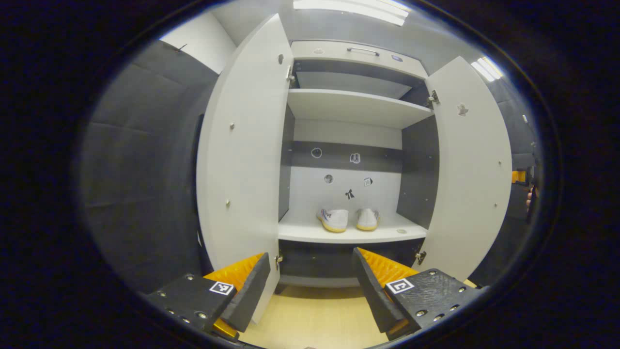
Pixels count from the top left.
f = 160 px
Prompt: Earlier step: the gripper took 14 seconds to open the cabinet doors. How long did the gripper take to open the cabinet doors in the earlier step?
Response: 14 seconds

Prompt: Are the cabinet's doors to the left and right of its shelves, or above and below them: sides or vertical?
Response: Sides

Prompt: Tell me the distance from the viewpoint to the shoe cabinet at (356,109). A rough figure will do.
Response: 50cm

Prompt: Along the camera's optical axis, how much farther is the spot at (285,182) than the spot at (291,236)? A rough figure will do.
Response: 15cm

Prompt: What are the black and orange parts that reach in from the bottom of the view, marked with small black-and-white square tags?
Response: Gripper fingers

Prompt: I want to know how far the shoe cabinet at (356,109) is from the spot at (227,226). A rough figure will do.
Response: 55cm

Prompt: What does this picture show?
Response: A wrist-camera view of a gripper with orange-lined fingers in front of an open white cabinet that has a pair of light-coloured shoes on a shelf.

